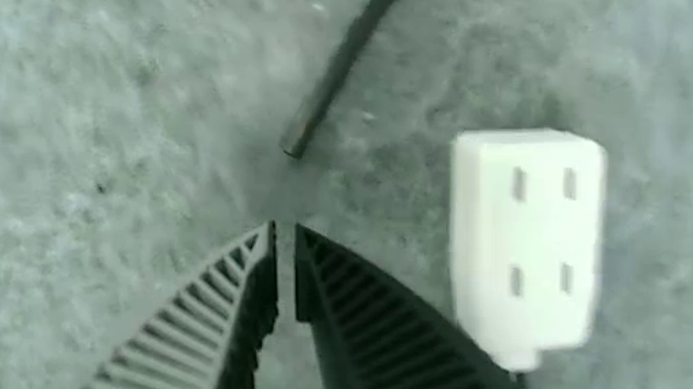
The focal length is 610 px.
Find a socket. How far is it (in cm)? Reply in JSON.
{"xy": [526, 239], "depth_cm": 13.4}
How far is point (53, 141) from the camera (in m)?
0.141
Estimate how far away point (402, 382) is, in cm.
8.5
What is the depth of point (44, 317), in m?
0.139
